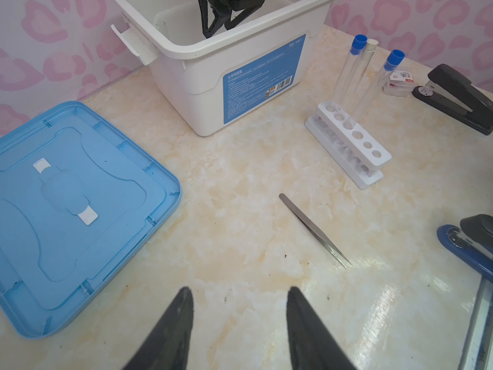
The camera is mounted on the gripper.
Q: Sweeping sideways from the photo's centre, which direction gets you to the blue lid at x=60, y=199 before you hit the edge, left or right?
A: left
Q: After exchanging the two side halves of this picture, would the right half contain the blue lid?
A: yes
